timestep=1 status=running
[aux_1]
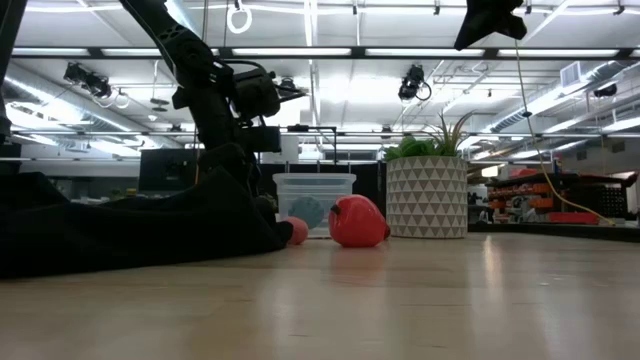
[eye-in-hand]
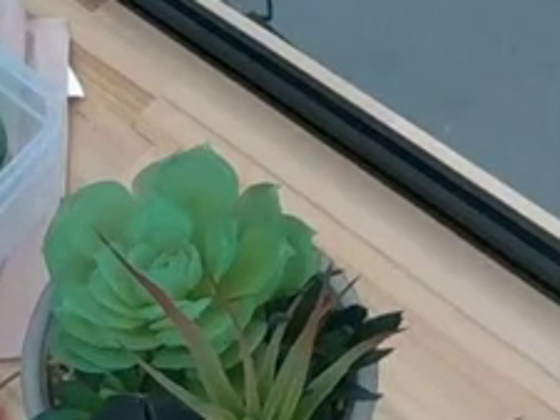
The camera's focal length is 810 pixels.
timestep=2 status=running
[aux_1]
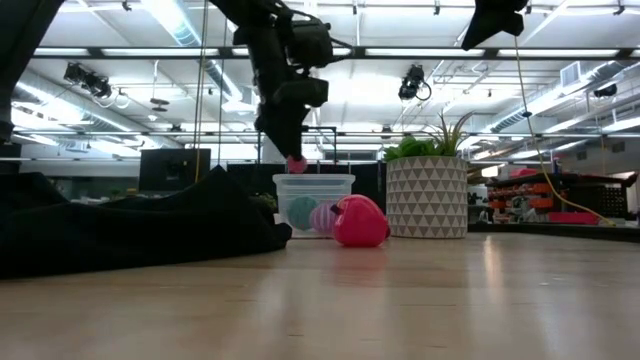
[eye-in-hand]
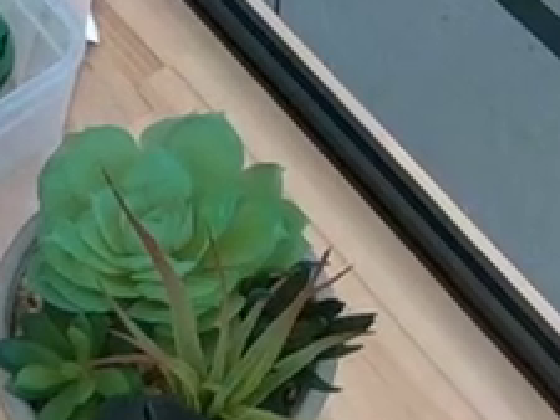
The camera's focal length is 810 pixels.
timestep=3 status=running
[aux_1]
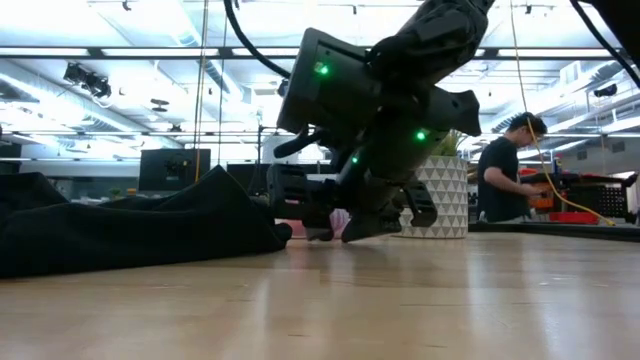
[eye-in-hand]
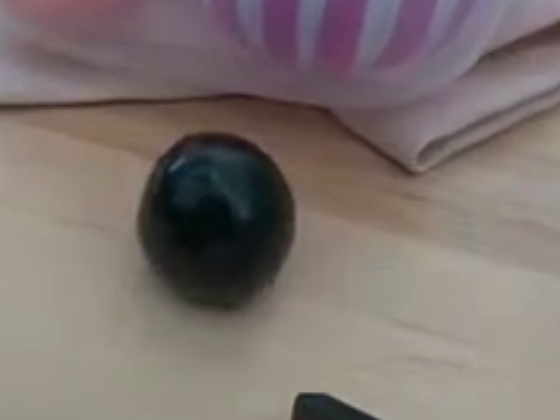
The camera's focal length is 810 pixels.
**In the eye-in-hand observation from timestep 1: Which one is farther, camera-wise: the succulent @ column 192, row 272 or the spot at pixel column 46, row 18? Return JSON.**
{"estimate": "spot at pixel column 46, row 18"}

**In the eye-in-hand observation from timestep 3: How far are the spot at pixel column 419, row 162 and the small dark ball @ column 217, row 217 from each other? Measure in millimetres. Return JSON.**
{"estimate_mm": 47}

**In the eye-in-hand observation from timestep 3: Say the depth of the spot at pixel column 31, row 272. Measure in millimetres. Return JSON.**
{"estimate_mm": 119}

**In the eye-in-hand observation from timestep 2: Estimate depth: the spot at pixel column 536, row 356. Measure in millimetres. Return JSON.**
{"estimate_mm": 452}

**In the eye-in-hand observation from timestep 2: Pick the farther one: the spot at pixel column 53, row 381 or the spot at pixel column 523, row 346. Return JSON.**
{"estimate": "spot at pixel column 523, row 346"}

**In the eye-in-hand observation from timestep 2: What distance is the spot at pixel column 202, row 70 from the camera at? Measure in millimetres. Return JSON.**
{"estimate_mm": 498}

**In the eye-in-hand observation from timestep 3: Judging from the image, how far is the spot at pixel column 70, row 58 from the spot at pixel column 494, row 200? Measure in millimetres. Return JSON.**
{"estimate_mm": 76}

